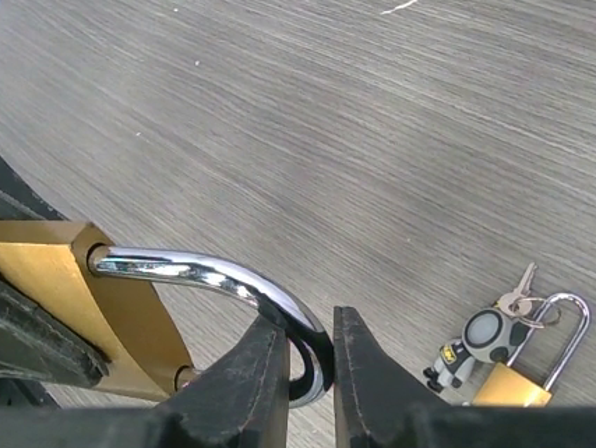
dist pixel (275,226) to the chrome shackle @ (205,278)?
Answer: approx. 237 mm
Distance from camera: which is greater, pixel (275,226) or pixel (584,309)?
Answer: pixel (275,226)
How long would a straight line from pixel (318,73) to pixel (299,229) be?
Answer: approx. 103 mm
